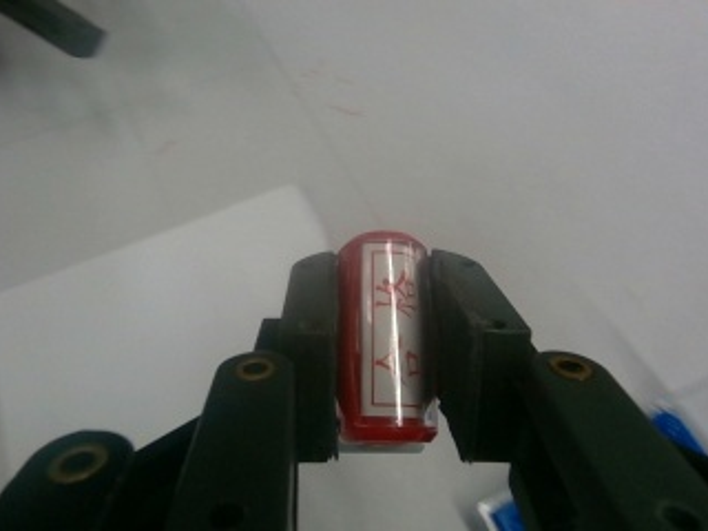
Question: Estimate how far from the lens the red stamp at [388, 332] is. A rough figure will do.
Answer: The red stamp at [388, 332] sits about 9 cm away.

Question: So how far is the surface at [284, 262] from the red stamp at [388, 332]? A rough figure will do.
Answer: It's about 14 cm.

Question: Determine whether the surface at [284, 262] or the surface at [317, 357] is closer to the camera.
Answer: That would be the surface at [317, 357].

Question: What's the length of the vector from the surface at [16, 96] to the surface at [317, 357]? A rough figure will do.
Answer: roughly 29 cm

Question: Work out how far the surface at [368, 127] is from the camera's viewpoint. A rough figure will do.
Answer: Its depth is about 27 cm.

